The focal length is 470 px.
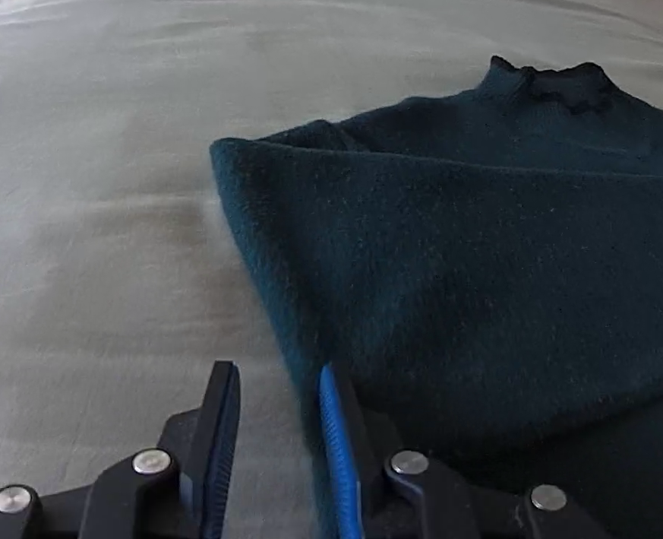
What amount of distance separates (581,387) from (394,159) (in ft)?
0.412

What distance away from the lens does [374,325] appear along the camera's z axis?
15.3 cm

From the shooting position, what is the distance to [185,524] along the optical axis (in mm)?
68

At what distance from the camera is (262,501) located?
128 millimetres

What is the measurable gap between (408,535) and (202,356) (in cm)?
10.6

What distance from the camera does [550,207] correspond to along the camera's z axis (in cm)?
20.2

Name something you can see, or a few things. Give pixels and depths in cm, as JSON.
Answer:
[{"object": "ribbed frilled collar", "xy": [506, 81], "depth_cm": 28.0}]

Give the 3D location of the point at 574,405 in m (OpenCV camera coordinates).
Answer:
(0.083, 0.046, 0.139)

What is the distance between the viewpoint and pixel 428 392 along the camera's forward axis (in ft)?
0.458

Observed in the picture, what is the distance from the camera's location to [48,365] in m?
0.148

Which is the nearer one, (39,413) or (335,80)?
(39,413)

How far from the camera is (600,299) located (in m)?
0.170

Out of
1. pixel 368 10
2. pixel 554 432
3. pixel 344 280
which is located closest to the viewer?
pixel 554 432

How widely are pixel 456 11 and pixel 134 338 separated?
0.491m

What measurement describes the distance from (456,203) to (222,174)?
4.01 inches

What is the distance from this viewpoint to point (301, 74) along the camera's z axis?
0.316 meters

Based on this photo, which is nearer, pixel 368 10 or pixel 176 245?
pixel 176 245

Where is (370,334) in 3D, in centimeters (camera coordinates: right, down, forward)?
(1.3, 2.1, 15.0)
